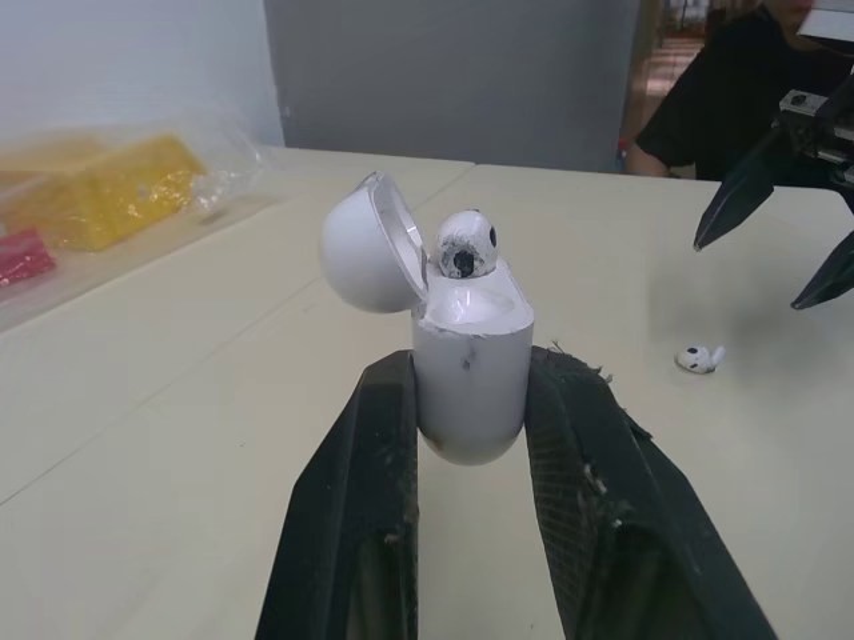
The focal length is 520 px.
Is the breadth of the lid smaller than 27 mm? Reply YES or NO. YES
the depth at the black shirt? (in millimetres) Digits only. 862
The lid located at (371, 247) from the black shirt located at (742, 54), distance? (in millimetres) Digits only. 1043
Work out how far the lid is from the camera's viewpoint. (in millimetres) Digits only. 79
